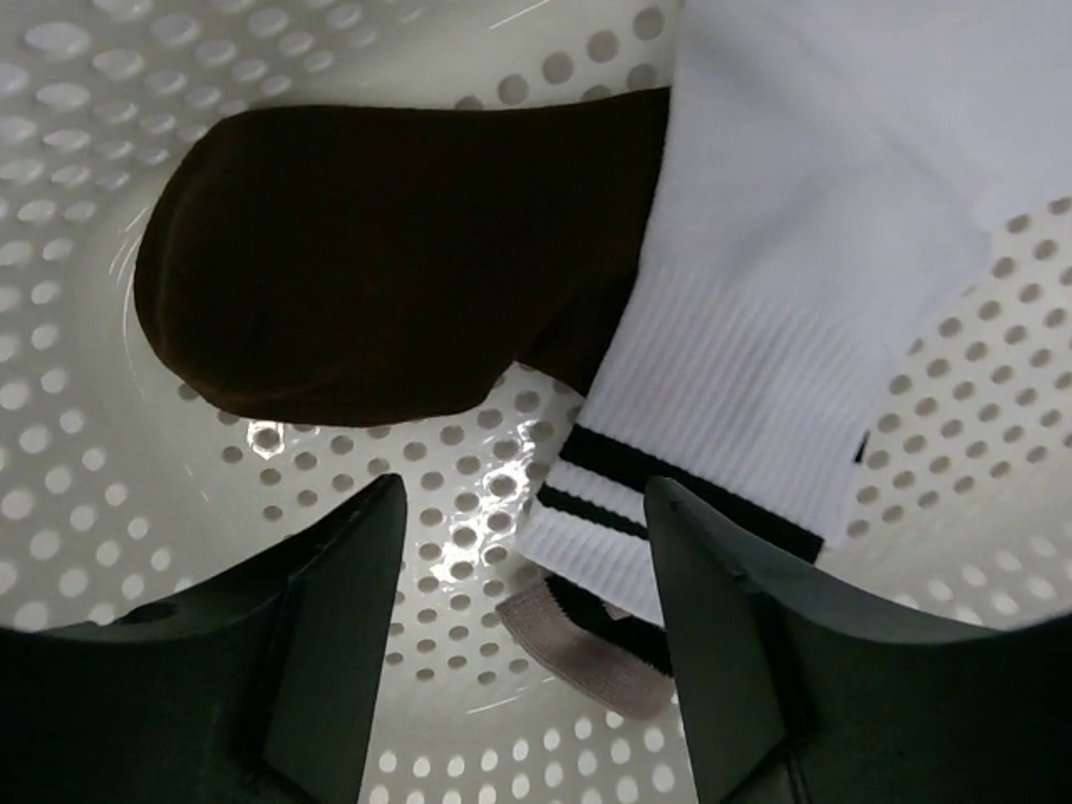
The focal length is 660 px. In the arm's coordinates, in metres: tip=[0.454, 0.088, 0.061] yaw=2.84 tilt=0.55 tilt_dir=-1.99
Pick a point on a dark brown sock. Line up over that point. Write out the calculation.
Dark brown sock: at (367, 267)
Going straight down, the gripper lands at: (521, 434)
Error right in the picture ≈ -0.039 m
Error up in the picture ≈ 0.048 m
Picture right, in the arm's axes = (cos(yaw), sin(yaw)) = (cos(2.84), sin(2.84)) = (-0.955, 0.297)
Picture up, in the arm's axes = (-sin(yaw), cos(yaw)) = (-0.297, -0.955)
Move = error right × picture right + error up × picture up = -0.039 × (-0.955, 0.297) + 0.048 × (-0.297, -0.955) = (0.023, -0.057) m
Target = tip + move = (0.454, 0.088) + (0.023, -0.057) = (0.477, 0.031) m
Length of the move = √(0.023² + (-0.057)²) = 0.061 m
Lined up before moving (within 0.02 m)? 0.061 ≥ 0.02, so no
